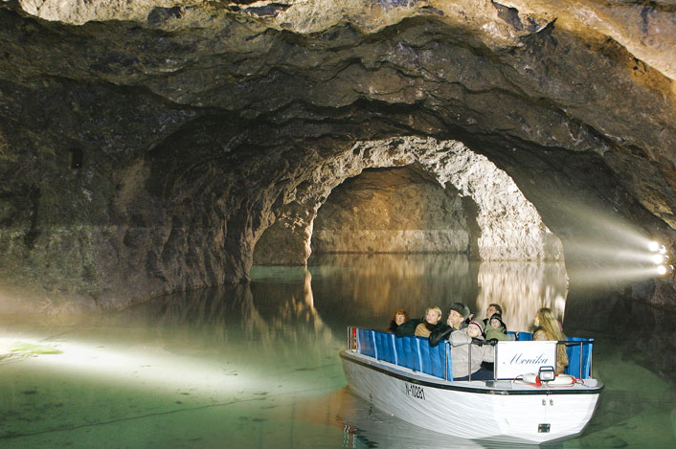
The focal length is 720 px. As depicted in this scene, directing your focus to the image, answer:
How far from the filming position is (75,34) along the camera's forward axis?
10800 mm

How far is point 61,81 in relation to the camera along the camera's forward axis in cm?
1283

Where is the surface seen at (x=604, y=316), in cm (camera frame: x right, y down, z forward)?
(580, 200, 1547)

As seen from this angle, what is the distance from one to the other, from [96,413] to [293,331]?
598 cm

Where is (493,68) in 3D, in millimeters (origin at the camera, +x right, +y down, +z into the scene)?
(2661, -2668, 12212)

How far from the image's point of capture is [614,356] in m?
10.9

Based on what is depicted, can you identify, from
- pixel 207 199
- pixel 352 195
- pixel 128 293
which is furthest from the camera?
pixel 352 195

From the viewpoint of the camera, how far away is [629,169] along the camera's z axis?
43.6ft

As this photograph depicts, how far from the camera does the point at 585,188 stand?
54.9 ft

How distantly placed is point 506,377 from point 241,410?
282 centimetres

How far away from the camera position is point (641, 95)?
1057cm

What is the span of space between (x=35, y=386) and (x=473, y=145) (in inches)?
504

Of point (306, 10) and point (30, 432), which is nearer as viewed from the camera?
point (30, 432)

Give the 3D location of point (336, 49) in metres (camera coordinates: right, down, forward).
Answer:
(-0.02, -2.89, 11.85)

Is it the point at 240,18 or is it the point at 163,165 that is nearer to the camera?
the point at 240,18

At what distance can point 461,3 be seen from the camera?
31.2 ft

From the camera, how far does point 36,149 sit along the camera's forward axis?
45.8ft

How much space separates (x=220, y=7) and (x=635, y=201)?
9.92 metres

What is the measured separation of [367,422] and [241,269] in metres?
16.3

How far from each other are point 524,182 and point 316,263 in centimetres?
1673

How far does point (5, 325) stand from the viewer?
43.3 feet

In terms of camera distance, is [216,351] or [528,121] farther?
[528,121]

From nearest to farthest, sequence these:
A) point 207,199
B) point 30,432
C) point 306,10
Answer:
point 30,432 < point 306,10 < point 207,199
